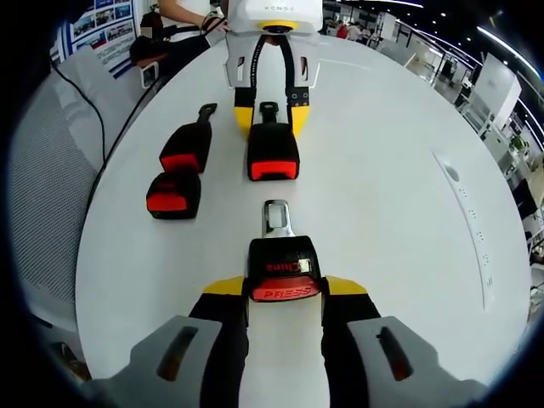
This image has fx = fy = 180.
A string stretched from the spot at (346, 289) to the spot at (278, 350) would measure 3.1 inches.
From the spot at (177, 199) to the spot at (223, 277) it is 3.1 inches.
The distance separating the spot at (227, 261) and the spot at (186, 196) is roughly 2.6 inches.
The spot at (177, 199) sits 5.6 inches from the camera.
Weighing the spot at (164, 203) against the spot at (278, 350) for camera distance, the nearer is the spot at (278, 350).
From the camera's viewpoint, the farther of the spot at (346, 289) and the spot at (186, 196) is the spot at (186, 196).
